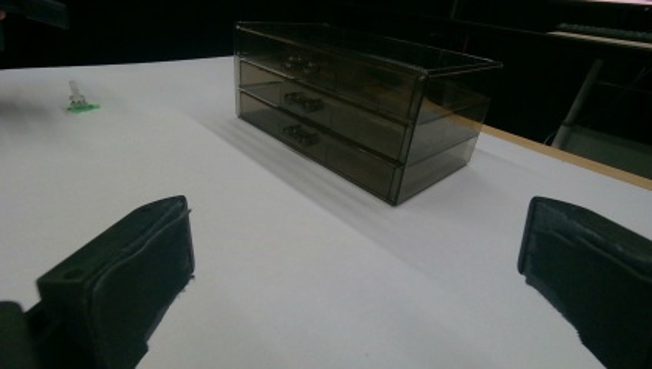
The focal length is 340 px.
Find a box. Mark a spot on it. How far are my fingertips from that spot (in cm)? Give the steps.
Where the fingertips would meet: at (351, 203), depth ≈ 11.2 cm
Box: at (369, 100), depth ≈ 25.2 cm
Ahead = object depth - fingertip depth = 25.2 - 11.2 = 14.0 cm
Right of the fingertips ≈ 2.5 cm
Down from the fingertips ≈ -7.0 cm
Distance = sqrt(ahead^2 + right^2 + down^2) = sqrt(14.0^2 + 2.5^2 + (-7.0)^2) = 15.9 cm
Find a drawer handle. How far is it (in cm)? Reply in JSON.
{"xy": [306, 139], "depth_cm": 31.5}
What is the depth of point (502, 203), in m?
0.288
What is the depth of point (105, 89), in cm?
44.3
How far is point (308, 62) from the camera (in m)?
0.285
